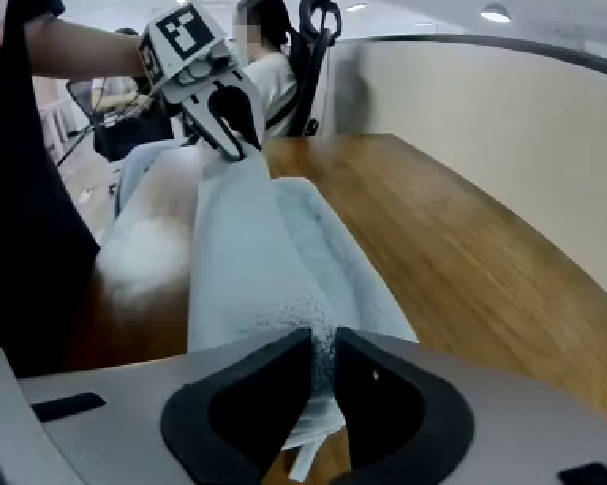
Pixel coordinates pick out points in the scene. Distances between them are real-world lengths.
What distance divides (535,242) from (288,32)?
89.7 centimetres

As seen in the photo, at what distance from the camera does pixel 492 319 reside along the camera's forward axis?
0.18 metres

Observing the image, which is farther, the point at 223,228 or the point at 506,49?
the point at 506,49

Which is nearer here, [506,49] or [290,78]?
[506,49]

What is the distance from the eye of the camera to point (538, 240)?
0.26 metres

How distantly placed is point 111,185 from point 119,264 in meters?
2.02

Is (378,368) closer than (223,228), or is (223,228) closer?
(378,368)

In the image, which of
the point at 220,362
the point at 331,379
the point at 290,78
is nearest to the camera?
the point at 220,362

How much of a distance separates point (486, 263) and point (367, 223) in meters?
0.15

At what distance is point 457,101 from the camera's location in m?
0.36

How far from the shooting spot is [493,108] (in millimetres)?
293

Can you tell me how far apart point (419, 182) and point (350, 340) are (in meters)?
0.36

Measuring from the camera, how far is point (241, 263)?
15.5 cm

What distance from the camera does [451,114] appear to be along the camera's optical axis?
1.259ft

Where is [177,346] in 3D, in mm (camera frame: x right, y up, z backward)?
(-97, -82, -170)

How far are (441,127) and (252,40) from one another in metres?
0.67

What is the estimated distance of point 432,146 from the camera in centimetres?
45.7

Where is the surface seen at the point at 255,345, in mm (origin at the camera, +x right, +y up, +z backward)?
(-19, -41, -93)

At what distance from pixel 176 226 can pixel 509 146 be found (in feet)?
1.67

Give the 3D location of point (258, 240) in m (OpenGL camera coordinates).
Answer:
(-0.031, 0.001, -0.162)

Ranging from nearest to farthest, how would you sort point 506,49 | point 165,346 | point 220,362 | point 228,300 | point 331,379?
1. point 220,362
2. point 331,379
3. point 228,300
4. point 165,346
5. point 506,49

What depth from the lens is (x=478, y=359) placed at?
0.16 m

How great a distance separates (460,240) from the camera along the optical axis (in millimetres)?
263
